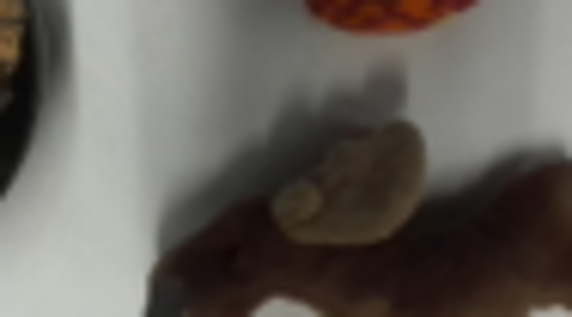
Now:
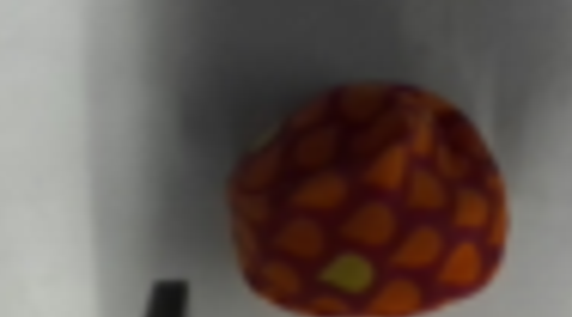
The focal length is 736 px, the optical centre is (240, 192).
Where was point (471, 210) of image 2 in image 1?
out of view
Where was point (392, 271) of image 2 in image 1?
out of view
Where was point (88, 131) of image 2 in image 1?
out of view
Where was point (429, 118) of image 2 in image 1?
out of view
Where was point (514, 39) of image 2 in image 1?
out of view
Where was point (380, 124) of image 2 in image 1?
out of view
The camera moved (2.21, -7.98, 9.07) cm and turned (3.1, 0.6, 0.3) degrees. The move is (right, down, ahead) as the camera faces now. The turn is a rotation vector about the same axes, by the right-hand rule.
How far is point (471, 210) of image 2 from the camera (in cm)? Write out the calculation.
Same point in image 1: out of view, so can't triangulate
Estimated depth: about 17.7 cm
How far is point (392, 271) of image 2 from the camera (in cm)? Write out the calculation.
Same point in image 1: out of view, so can't triangulate
Estimated depth: about 17.3 cm
